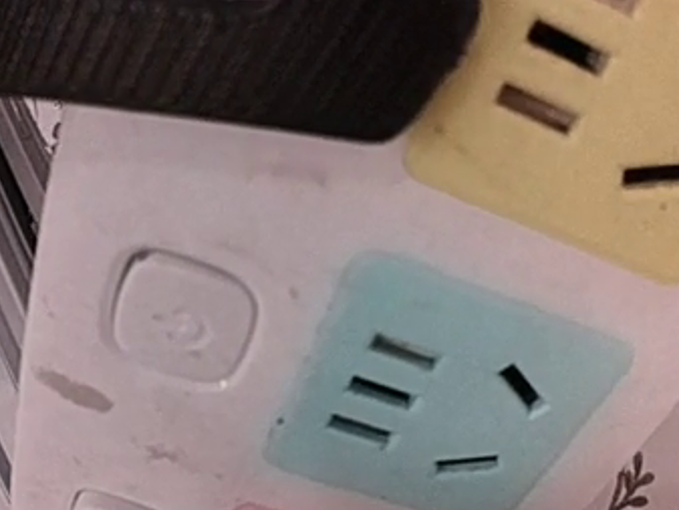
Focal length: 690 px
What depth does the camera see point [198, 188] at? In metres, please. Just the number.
0.064
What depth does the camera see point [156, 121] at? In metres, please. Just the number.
0.061
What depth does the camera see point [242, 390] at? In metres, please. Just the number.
0.075
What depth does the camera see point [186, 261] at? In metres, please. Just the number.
0.068
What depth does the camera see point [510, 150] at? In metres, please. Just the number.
0.059
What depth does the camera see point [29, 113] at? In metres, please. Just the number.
0.253
